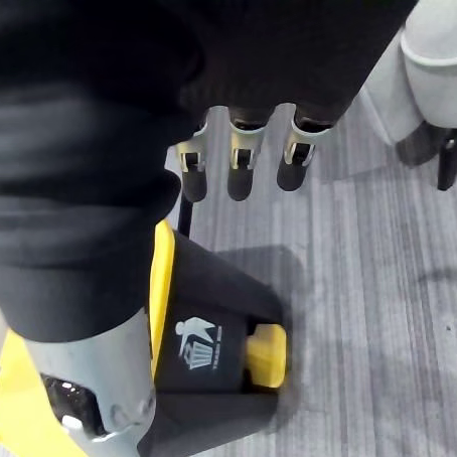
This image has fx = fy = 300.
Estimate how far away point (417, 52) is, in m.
0.322
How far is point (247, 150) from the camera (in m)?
0.163
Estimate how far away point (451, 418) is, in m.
0.475
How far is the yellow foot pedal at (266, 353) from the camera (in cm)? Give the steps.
True size ≈ 12.8 cm
Edges: (266, 324), (266, 387)
Size in the image = 387 − 324 = 63 px
Depth = focal length × true size ÷ size in the image = 300 × 12.8 ÷ 63 = 61.0 cm
